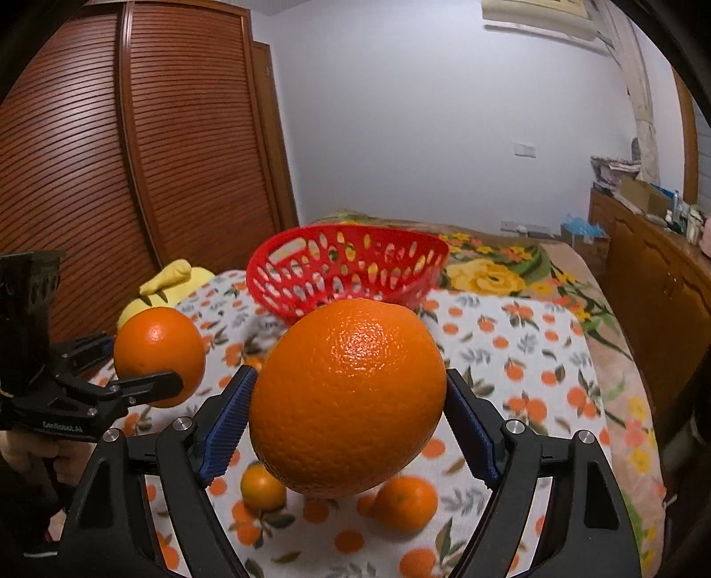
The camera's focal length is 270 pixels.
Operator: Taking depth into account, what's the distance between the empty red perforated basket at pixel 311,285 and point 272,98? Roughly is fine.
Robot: 88 inches
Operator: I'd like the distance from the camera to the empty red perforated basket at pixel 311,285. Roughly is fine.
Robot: 16 inches
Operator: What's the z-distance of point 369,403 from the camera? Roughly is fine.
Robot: 3 inches
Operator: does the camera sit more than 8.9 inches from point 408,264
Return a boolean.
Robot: true
